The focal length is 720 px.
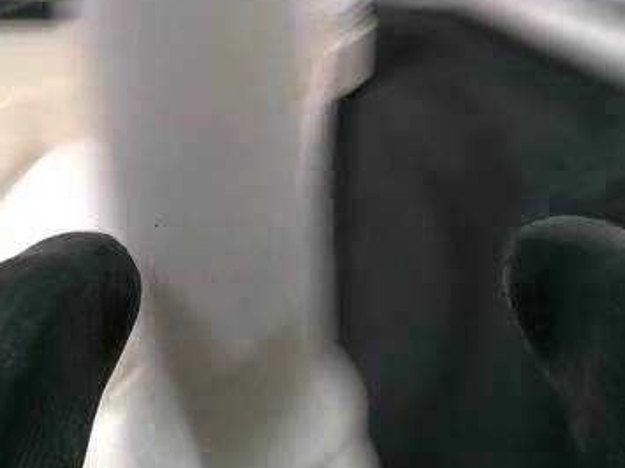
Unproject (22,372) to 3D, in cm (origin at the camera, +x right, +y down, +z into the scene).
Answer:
(-2.7, 1.3, 6.4)

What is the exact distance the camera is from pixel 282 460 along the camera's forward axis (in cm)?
11.4

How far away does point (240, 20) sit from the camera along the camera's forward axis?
81mm

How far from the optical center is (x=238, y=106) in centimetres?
8.7

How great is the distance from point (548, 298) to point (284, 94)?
0.137 feet

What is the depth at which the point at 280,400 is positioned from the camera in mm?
109

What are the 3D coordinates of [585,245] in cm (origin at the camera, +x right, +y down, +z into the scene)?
(3.3, 0.1, 8.9)

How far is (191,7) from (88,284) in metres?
0.034

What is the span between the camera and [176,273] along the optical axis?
0.097 m

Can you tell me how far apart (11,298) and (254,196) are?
36mm

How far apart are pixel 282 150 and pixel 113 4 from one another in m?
0.028

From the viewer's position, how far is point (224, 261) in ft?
0.315

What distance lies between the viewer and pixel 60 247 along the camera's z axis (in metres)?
0.079

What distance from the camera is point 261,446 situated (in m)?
0.112

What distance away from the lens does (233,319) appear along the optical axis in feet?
0.326

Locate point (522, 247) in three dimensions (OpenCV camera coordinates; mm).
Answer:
(30, 2, 104)

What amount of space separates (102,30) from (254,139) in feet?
0.075
